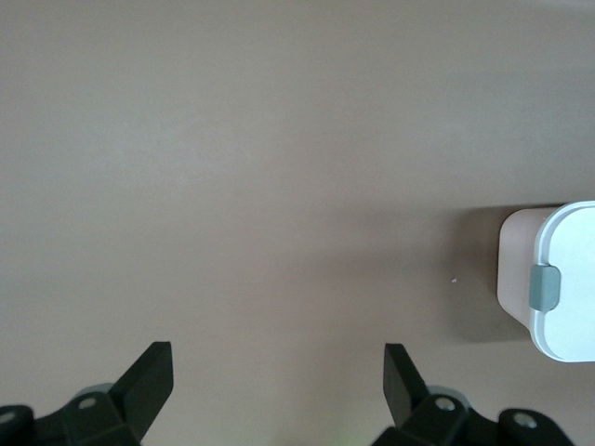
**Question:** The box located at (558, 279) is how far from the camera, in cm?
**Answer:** About 49.9 centimeters.

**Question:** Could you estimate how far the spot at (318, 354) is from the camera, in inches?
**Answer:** It's roughly 26.3 inches from the lens.

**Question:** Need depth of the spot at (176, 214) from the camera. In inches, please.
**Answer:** It's about 24.3 inches away.

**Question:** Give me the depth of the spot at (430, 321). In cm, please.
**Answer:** Depth: 66.8 centimeters.

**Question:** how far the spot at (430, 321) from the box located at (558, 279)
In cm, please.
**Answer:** Roughly 23.0 centimeters.

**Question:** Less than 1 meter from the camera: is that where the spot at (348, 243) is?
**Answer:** yes

